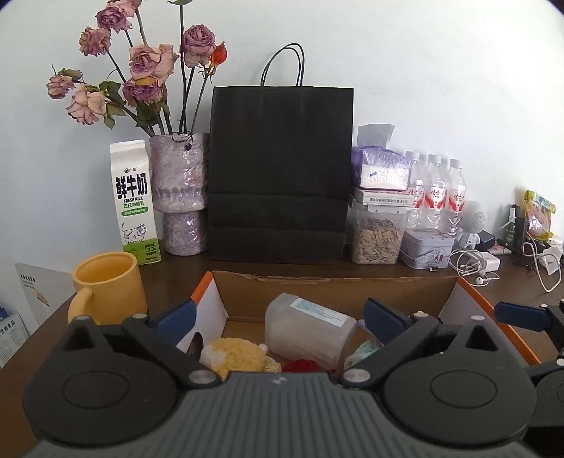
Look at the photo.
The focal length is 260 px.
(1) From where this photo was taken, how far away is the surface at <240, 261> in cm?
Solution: 50.1 cm
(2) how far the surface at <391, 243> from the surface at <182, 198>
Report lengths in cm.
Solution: 40.1 cm
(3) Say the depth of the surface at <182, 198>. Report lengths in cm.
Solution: 45.5 cm
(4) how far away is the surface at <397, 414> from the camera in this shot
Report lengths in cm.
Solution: 4.2 cm
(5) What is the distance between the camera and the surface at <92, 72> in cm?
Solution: 46.1 cm
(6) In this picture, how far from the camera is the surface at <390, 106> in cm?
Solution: 49.5 cm
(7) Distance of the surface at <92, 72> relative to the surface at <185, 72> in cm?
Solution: 35.5 cm
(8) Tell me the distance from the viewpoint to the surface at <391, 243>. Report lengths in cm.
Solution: 47.5 cm
